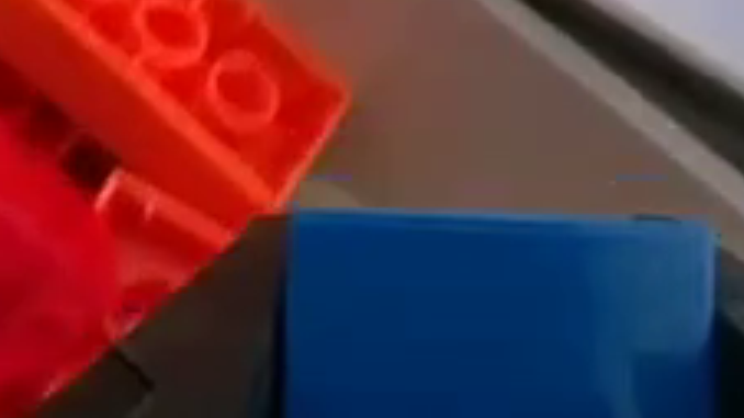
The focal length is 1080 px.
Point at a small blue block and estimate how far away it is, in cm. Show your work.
Location: (502, 343)
Opposite edges: (285, 346), (716, 355)
Size in pixels = sqrt((716 - 285)^2 + (355 - 346)^2) = 431 px
True size: about 3.2 cm
Distance from the camera = focal length * true size / size in pixels = 1080 * 3.2 / 431 = 8.0 cm
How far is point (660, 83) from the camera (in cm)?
24.4
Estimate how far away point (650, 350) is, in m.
0.078
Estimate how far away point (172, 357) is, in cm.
7.3
